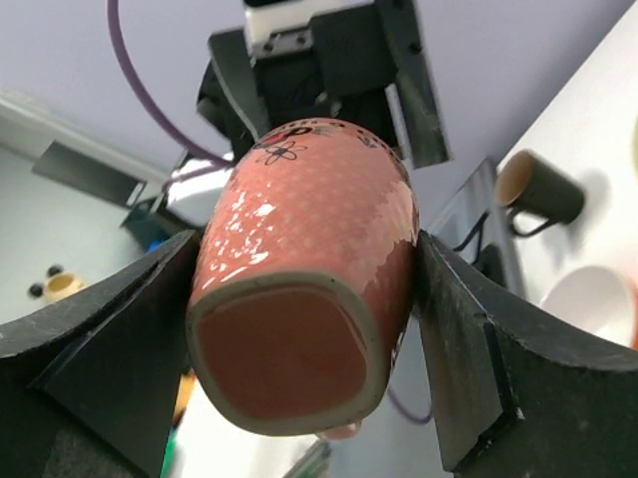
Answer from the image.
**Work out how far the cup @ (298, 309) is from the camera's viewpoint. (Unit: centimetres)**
11.0 centimetres

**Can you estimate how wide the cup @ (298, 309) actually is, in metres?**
0.052 metres

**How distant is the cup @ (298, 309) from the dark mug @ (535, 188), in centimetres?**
50.2 centimetres

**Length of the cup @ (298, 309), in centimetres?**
9.0 centimetres

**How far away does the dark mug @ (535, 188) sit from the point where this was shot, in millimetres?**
557 millimetres

